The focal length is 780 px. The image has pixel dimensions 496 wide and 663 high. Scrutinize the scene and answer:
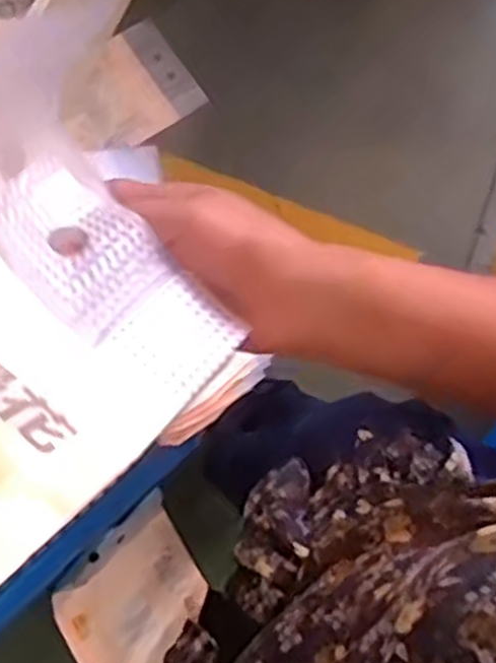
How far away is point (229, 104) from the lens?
5.429 ft

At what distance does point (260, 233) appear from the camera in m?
0.38

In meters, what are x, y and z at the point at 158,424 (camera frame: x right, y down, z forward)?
(-0.036, 0.035, 0.320)

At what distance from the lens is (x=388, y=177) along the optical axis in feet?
5.49

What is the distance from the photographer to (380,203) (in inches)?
66.91

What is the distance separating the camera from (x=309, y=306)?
37.4 cm

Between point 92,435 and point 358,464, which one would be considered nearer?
point 92,435

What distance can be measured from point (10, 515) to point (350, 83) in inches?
59.54

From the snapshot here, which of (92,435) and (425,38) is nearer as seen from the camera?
(92,435)

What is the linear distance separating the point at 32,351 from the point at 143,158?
16.47 inches

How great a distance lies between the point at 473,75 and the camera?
160.2 centimetres

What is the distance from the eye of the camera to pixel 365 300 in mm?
375

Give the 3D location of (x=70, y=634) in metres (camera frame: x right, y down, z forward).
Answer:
(-0.281, 0.461, 1.312)

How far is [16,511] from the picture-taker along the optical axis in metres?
0.24

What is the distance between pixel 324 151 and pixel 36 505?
151.7cm

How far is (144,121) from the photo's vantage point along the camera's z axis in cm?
150.1

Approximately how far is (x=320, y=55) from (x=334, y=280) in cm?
133.8

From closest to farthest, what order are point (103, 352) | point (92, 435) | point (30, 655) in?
point (92, 435) → point (103, 352) → point (30, 655)

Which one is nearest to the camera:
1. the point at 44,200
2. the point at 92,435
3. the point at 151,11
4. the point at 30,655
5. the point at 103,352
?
the point at 92,435

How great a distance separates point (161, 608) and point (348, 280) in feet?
3.52

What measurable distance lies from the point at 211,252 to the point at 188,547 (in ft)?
3.46

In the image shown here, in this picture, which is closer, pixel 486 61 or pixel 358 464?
pixel 358 464

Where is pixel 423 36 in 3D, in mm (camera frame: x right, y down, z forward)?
(370, -621, 1588)
